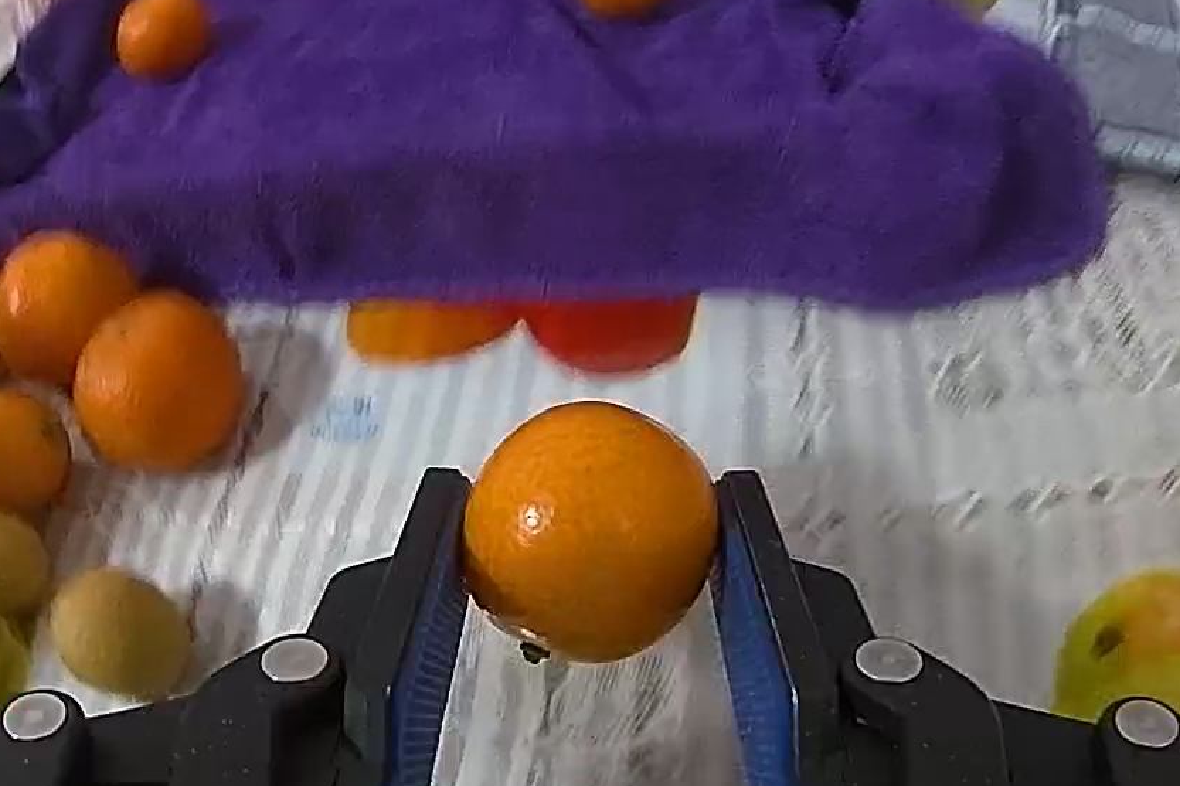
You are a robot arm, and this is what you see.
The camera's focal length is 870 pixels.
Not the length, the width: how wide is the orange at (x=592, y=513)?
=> I'd say 3.0 cm.
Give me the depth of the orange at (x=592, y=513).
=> Depth: 9.7 cm.
